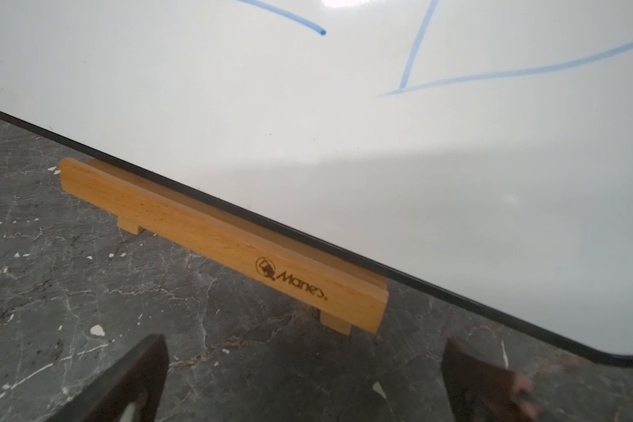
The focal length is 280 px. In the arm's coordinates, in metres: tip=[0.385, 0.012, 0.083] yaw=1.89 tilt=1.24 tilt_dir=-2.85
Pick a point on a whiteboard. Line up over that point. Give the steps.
Whiteboard: pixel (356, 107)
Where the gripper would land: (304, 396)
Offset right in the picture ~ 0.015 m
Offset up in the picture ~ 0.072 m
Picture right, in the arm's axes = (cos(yaw), sin(yaw)) = (cos(1.89), sin(1.89)) = (-0.314, 0.949)
Picture up, in the arm's axes = (-sin(yaw), cos(yaw)) = (-0.949, -0.314)
Move = offset right * picture right + offset up * picture up = 0.015 * (-0.314, 0.949) + 0.072 * (-0.949, -0.314) = (-0.073, -0.008) m
Goal = tip + move = (0.385, 0.012) + (-0.073, -0.008) = (0.312, 0.004) m
Distance to move = sqrt((-0.073)**2 + (-0.008)**2) = 0.073 m
Lined up to begin with (within 0.02 m)? 0.073 >= 0.02, so no
